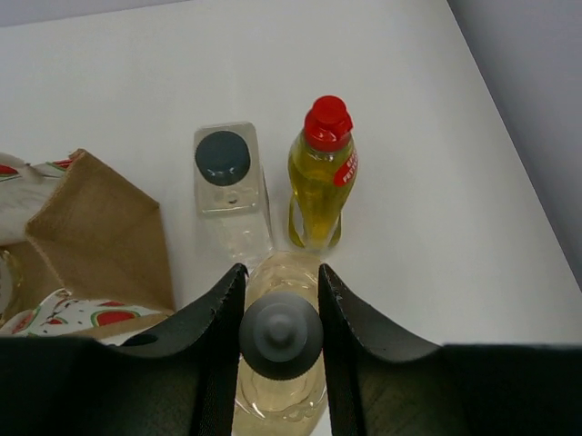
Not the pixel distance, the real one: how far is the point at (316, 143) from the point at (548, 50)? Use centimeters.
Best guess: 35.4 cm.

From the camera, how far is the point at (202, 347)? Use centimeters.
The depth is 7.3 cm.

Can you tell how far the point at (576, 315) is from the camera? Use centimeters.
It's roughly 36.3 cm from the lens.

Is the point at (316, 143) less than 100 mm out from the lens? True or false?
False.

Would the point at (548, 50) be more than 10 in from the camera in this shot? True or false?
True.

